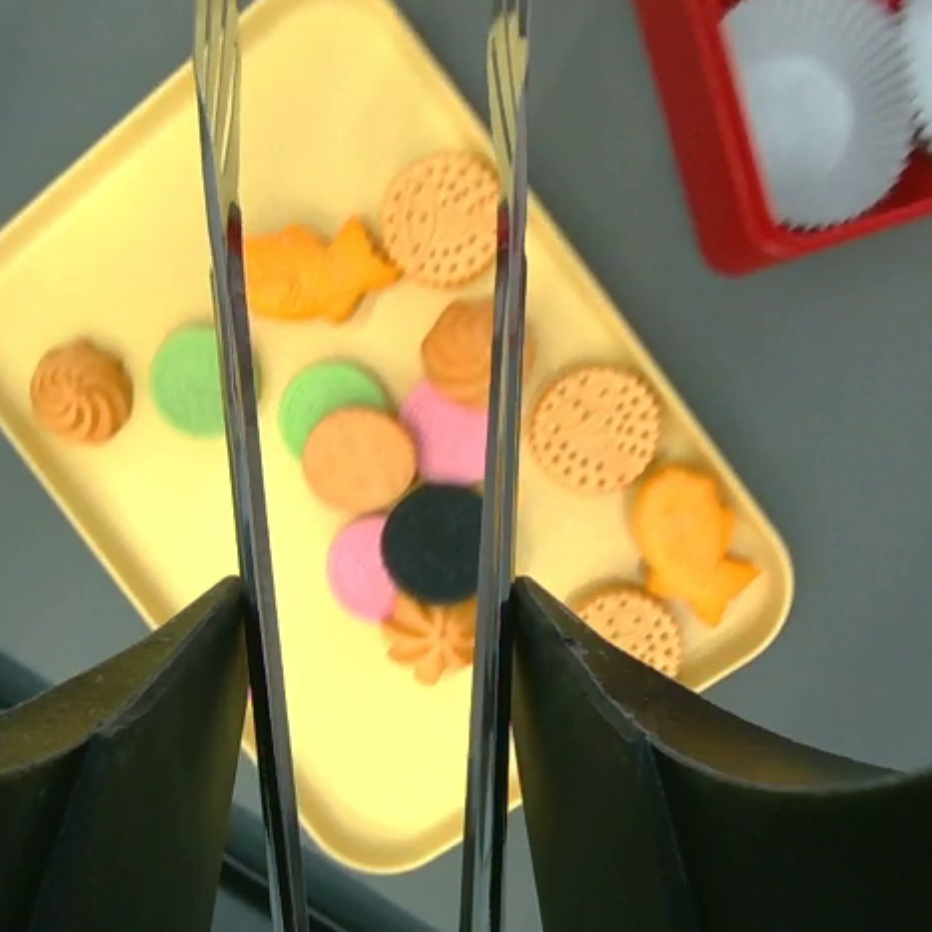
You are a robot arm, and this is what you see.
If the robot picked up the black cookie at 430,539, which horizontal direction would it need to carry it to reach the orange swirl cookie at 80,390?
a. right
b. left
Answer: b
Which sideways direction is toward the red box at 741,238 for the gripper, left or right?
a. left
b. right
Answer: b
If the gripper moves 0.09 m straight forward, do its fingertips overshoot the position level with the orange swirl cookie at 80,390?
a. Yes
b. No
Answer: b
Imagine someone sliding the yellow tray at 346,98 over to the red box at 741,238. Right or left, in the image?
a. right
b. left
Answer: a
